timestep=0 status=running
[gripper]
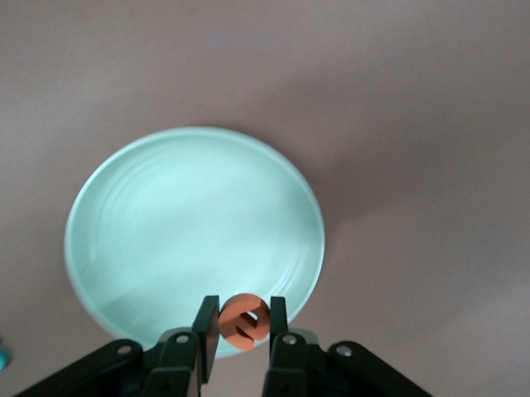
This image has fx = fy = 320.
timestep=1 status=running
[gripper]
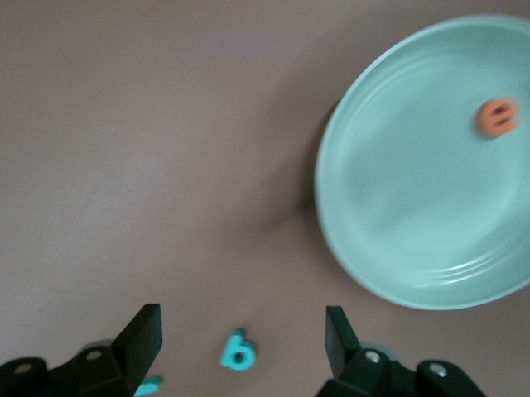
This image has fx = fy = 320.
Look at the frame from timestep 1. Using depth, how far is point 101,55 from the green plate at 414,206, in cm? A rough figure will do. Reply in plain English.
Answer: Straight line: 25 cm.
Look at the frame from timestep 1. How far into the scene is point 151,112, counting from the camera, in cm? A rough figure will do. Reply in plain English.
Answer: It's about 23 cm away.
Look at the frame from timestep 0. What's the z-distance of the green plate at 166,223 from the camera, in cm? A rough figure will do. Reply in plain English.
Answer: I'd say 26 cm.
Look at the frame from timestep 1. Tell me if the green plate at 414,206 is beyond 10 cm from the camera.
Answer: yes
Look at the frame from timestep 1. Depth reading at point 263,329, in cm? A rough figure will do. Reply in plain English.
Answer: 27 cm or so.
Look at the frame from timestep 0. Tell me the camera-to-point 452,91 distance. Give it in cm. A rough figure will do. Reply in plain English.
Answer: The depth is 26 cm.
